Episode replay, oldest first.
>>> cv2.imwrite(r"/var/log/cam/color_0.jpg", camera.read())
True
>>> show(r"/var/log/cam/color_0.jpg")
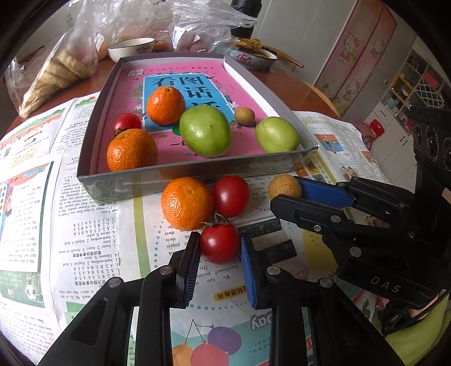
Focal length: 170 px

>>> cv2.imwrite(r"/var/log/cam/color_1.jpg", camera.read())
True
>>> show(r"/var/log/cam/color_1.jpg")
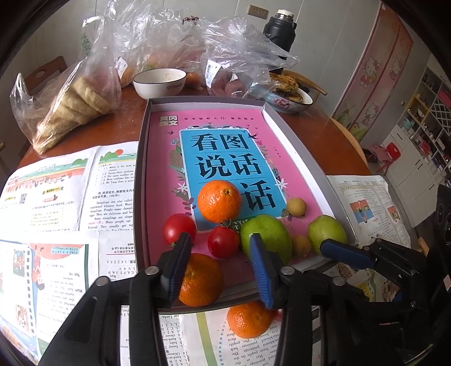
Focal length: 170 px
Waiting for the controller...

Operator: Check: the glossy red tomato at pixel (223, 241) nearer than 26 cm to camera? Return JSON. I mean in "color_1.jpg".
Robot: {"value": true}
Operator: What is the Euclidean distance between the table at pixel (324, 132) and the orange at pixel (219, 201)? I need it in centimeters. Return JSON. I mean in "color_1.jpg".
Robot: {"value_cm": 39.8}
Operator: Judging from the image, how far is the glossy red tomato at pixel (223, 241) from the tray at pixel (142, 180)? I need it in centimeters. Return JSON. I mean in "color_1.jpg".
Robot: {"value_cm": 11.1}
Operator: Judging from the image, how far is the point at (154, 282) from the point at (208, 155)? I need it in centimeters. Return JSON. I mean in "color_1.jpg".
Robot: {"value_cm": 18.4}
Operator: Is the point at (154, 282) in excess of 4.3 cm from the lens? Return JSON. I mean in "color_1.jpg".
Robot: {"value": true}
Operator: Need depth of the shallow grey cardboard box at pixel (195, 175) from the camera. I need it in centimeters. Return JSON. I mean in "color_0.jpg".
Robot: {"value_cm": 13.2}
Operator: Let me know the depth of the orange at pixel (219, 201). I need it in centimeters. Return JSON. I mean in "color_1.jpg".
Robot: {"value_cm": 14.8}
